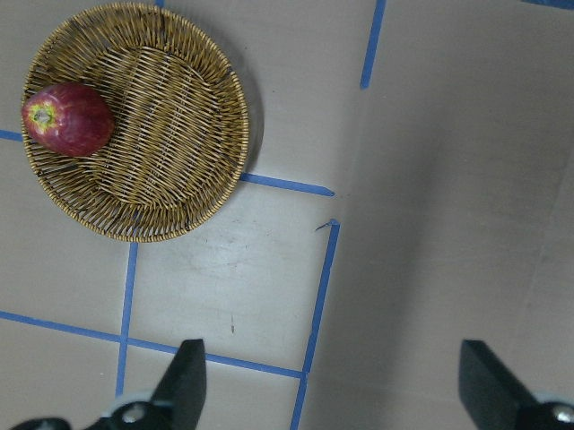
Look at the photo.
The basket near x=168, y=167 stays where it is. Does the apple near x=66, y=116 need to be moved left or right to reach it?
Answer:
right
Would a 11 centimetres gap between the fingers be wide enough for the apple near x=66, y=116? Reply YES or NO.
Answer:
YES
